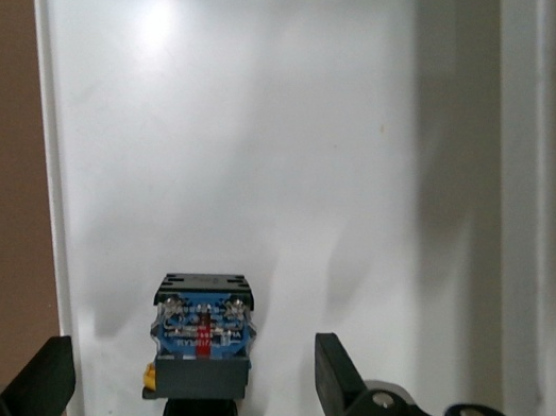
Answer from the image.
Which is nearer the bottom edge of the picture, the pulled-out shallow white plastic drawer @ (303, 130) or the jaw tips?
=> The jaw tips
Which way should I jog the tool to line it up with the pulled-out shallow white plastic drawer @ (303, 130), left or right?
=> Right
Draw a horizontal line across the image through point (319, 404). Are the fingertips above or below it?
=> Above
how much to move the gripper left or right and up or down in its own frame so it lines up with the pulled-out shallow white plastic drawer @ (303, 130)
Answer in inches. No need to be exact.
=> Right: 2in, up: 3in
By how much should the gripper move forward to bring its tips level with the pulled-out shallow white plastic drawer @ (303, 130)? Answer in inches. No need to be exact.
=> 2in
